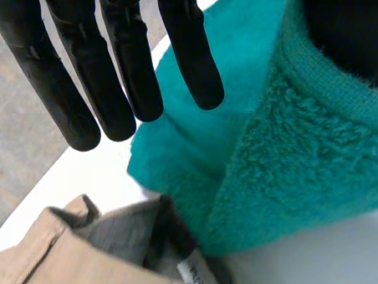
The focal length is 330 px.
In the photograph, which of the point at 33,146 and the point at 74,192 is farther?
the point at 33,146

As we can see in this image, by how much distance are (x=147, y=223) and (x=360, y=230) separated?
106mm

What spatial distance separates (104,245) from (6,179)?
43.7cm

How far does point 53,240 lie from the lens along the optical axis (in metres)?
0.137

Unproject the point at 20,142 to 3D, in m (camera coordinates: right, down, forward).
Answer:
(-0.269, 0.001, 0.510)

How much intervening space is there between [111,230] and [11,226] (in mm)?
414

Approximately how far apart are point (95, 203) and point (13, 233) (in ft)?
0.684

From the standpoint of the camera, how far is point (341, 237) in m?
0.157

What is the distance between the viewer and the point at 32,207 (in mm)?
472

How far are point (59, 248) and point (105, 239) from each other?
29 mm

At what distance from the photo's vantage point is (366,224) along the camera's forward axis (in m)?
0.153

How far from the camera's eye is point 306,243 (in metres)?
0.164

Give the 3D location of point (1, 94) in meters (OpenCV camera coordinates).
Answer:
(-0.282, -0.072, 0.480)

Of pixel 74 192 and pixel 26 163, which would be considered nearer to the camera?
pixel 74 192

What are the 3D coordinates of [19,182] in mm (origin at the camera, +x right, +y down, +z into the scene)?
(-280, 68, 523)

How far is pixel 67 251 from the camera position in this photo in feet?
0.429

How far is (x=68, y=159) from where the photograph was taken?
1.641ft

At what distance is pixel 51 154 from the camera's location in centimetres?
53.6

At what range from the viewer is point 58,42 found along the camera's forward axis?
0.501 metres

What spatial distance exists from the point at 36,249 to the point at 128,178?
18.5cm

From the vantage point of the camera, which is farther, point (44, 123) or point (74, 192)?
point (44, 123)
